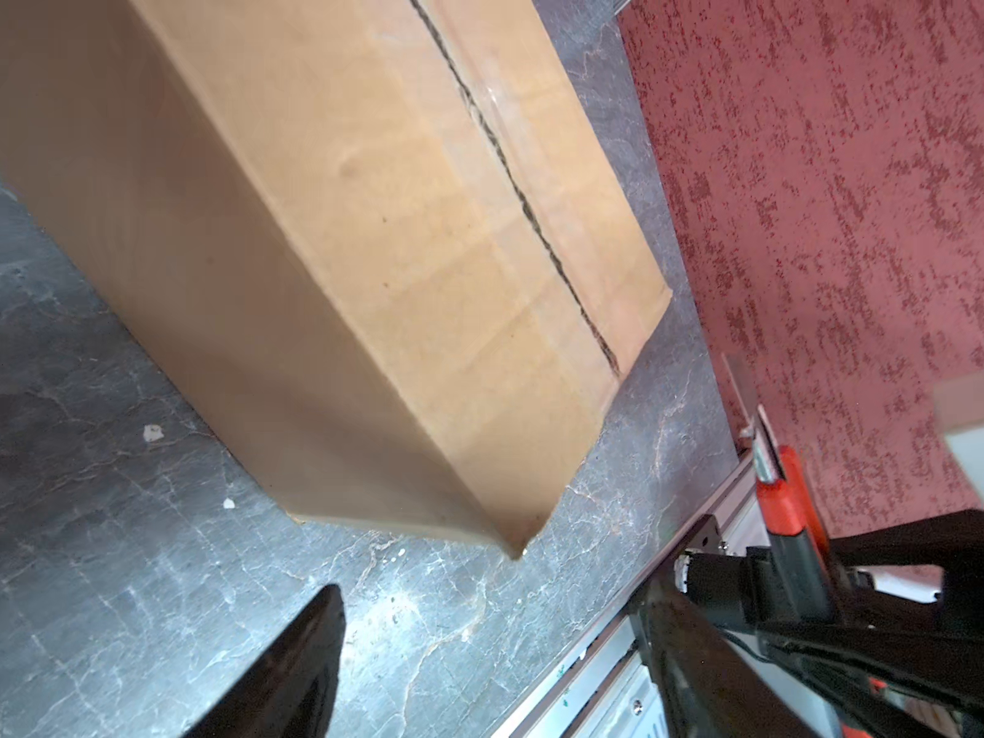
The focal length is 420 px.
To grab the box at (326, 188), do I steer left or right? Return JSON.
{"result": "left"}

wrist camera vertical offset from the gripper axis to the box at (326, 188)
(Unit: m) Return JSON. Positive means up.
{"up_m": 0.080}

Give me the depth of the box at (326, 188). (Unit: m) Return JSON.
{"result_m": 0.081}

